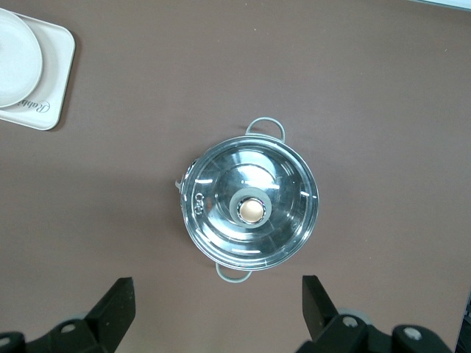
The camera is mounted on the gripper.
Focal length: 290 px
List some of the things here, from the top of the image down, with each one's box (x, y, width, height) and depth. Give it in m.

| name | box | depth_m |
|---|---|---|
| white plate | [0, 9, 43, 98] | 0.596 |
| white plastic tray | [0, 13, 75, 117] | 0.607 |
| silver pot with lid | [176, 117, 143, 165] | 0.450 |

